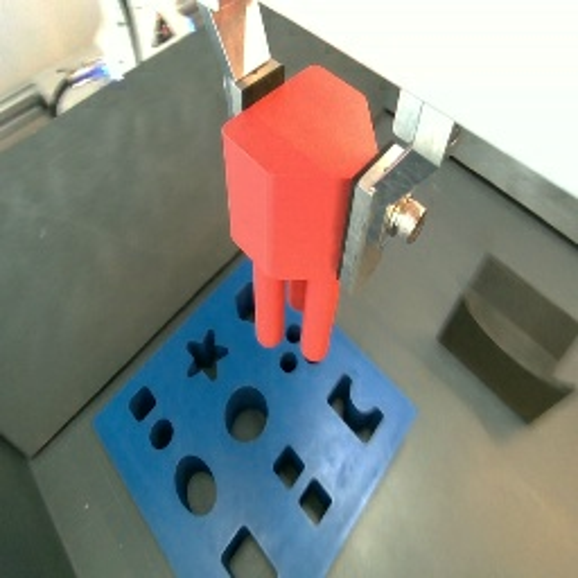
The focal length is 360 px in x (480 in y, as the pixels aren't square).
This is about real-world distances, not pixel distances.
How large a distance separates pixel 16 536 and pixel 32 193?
9.55 inches

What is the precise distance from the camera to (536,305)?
436mm

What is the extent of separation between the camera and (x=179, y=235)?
44.6 cm

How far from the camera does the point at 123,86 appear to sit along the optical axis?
0.395 meters

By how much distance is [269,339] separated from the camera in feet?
0.608

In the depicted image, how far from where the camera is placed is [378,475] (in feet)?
1.061

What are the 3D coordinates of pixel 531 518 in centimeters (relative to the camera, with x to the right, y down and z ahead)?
(25.2, 17.2, 35.4)

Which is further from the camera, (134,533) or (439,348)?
(439,348)

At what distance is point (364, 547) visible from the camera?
0.343 m

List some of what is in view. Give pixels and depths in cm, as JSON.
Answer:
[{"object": "blue board", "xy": [396, 432], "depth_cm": 34.0}]

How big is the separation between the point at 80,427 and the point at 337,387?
0.949 ft

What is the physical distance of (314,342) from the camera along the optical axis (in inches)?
7.01

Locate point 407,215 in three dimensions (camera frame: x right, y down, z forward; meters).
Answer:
(0.041, -0.019, 0.116)

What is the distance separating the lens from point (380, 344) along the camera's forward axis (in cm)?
43.6

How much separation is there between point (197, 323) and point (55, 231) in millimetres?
167

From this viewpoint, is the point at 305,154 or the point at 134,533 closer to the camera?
the point at 305,154

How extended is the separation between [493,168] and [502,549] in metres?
0.403

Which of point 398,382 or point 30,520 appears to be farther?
point 398,382
